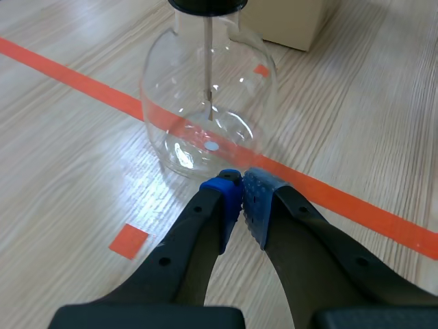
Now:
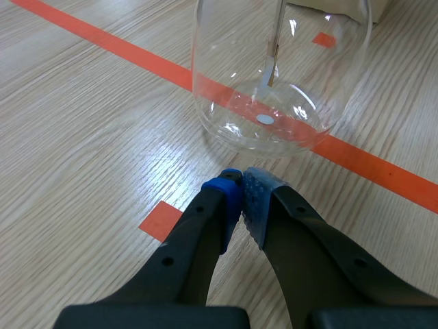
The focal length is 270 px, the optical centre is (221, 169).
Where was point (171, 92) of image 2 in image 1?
[132, 125]
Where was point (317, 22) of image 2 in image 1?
[259, 53]
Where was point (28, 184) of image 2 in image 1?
[11, 217]
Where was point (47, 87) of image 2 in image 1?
[20, 126]
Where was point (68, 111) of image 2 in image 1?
[42, 148]
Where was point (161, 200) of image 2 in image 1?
[126, 223]
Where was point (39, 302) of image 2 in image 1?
[30, 315]
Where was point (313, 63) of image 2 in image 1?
[253, 92]
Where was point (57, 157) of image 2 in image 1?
[35, 191]
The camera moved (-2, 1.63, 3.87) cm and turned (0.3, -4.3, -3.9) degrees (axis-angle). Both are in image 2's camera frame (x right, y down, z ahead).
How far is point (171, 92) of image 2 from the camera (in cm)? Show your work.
In image 1: (132, 125)
Lens distortion: small
Corrected for the turn = (132, 125) rotated by (-0.3, 4.3, 3.9) degrees = (157, 122)
Shift in y = 122 − 92 = 30 px
Pixels from centre = 122 − 169 = -47 px
Depth = (focal length × move down − pixels from centre × move ahead) / shift = (270 × 1.63 − (-47) × 3.87) / 30 = (440.1 − (-181.89)) / 30 = 621.99 / 30 = 20.7 cm
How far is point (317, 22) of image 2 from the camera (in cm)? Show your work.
In image 1: (259, 53)
Lens distortion: small
Corrected for the turn = (259, 53) rotated by (-0.3, 4.3, 3.9) degrees = (288, 57)
Shift in y = 57 − 22 = 35 px
Pixels from centre = 57 − 169 = -112 px
Depth = (focal length × move down − pixels from centre × move ahead) / shift = (270 × 1.63 − (-112) × 3.87) / 35 = (440.1 − (-433.44)) / 35 = 873.54 / 35 = 25.0 cm
